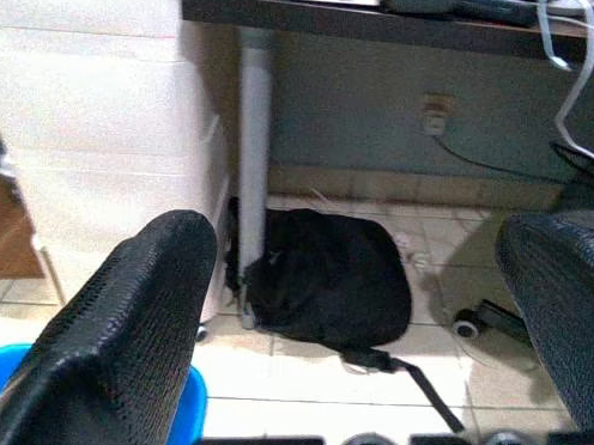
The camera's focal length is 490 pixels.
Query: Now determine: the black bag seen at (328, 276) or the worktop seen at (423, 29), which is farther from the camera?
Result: the black bag
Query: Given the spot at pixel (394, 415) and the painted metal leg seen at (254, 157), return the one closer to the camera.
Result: the painted metal leg seen at (254, 157)
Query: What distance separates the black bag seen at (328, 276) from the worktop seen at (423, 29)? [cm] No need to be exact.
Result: about 53 centimetres
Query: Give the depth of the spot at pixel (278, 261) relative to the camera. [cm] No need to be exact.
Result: about 95 centimetres
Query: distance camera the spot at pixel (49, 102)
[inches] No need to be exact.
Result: about 26 inches
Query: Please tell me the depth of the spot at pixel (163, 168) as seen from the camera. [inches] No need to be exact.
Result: about 29 inches
